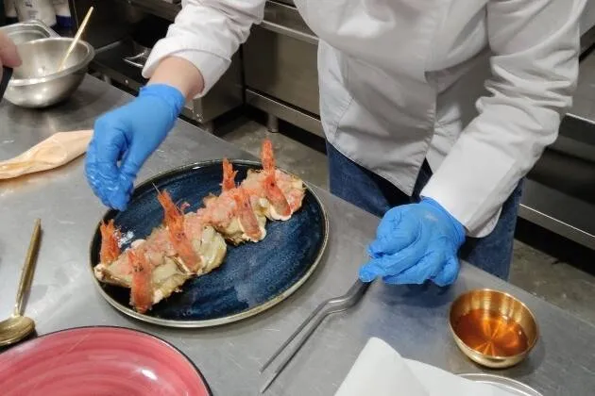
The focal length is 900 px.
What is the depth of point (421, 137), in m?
1.26
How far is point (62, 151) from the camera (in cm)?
127.2
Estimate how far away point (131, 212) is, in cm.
117.9
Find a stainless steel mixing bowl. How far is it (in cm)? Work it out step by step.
Position in the image: (45, 72)
Edge pixels: (7, 99), (90, 44)
Size in pixels = √((90 − 7)² + (99 − 44)²) = 100 px
Physical size ≈ 15.4 cm
Distance = focal length × physical size ÷ size in pixels = 900 × 15.4 ÷ 100 = 138.6 cm
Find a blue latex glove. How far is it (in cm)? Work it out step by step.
Position in the image: (129, 141)
Edge pixels: (95, 194), (166, 85)
Size in pixels = √((166 − 95)² + (194 − 85)²) = 130 px
Physical size ≈ 16.6 cm
Distance = focal length × physical size ÷ size in pixels = 900 × 16.6 ÷ 130 = 114.9 cm
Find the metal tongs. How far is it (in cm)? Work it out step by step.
Position in the image: (314, 324)
Edge pixels: (261, 388), (361, 281)
Size in pixels = √((361 − 261)² + (388 − 281)²) = 146 px
Physical size ≈ 17.0 cm
Distance = focal length × physical size ÷ size in pixels = 900 × 17.0 ÷ 146 = 104.8 cm
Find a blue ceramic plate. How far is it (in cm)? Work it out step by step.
Position in the image: (242, 262)
Edge pixels: (91, 247), (319, 258)
Size in pixels = √((319 − 91)² + (258 − 247)²) = 228 px
Physical size ≈ 28.0 cm
Distance = focal length × physical size ÷ size in pixels = 900 × 28.0 ÷ 228 = 110.5 cm
